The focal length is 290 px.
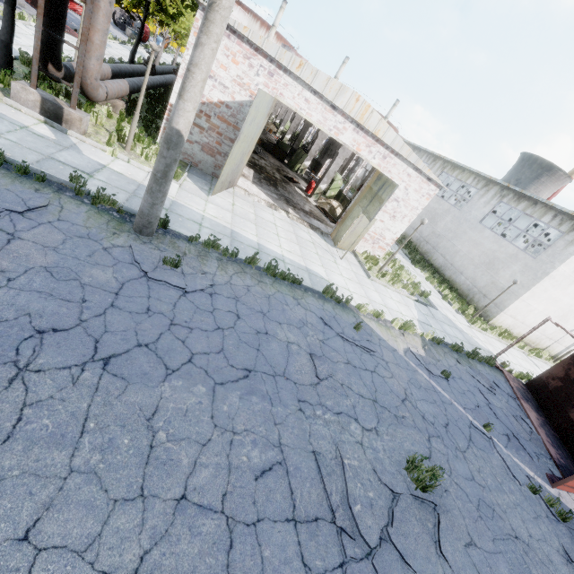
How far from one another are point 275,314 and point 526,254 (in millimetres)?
20240

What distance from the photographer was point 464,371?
11219 mm

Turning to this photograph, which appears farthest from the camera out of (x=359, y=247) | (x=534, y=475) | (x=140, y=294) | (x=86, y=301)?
(x=359, y=247)

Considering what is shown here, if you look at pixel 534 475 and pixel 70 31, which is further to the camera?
pixel 70 31

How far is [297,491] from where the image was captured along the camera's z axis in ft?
13.9

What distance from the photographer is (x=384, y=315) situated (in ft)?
35.1

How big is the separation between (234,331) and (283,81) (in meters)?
10.2

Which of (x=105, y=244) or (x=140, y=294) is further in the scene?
(x=105, y=244)

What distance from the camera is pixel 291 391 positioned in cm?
568

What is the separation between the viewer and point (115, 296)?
16.9ft

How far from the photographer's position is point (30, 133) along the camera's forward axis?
7.64 m

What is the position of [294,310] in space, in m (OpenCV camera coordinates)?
(0.21, 0.66, 7.99)

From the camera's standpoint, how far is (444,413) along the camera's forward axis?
8086 mm

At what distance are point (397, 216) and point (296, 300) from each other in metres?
9.70

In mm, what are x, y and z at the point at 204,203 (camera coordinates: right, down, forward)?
(-2917, -2981, 10203)

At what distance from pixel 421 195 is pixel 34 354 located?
1590 centimetres

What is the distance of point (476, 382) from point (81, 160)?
1519cm

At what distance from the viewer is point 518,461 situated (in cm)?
830

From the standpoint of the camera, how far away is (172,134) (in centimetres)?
573

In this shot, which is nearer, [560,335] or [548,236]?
[560,335]

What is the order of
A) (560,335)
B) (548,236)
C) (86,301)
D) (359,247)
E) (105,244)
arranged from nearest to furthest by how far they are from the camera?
1. (86,301)
2. (105,244)
3. (359,247)
4. (560,335)
5. (548,236)

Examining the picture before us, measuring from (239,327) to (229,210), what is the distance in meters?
6.09

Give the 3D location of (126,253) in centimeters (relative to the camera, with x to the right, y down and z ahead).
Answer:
(-344, -72, 613)
